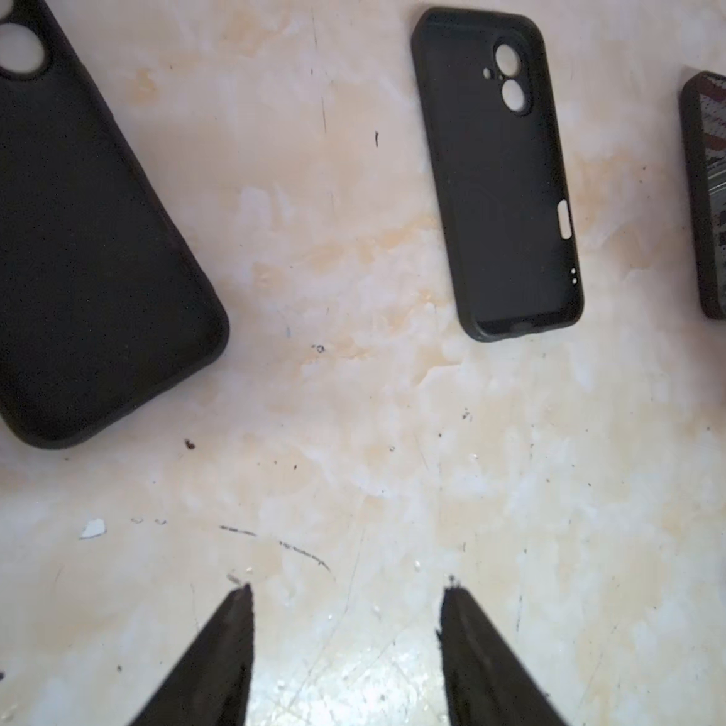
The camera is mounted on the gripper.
<question>what is distance of the black phone case at column 496, row 150 to the camera
[A] 44 centimetres
[B] 11 centimetres
[C] 5 centimetres
[D] 22 centimetres</question>
<answer>D</answer>
<question>How far does the black phone case at column 496, row 150 sit to either side of the jaws?
[A] 8 centimetres to the left
[B] 8 centimetres to the right</question>
<answer>B</answer>
<question>I want to point straight at the black phone case at column 496, row 150. In my camera view, up or down?
[A] down
[B] up</question>
<answer>B</answer>
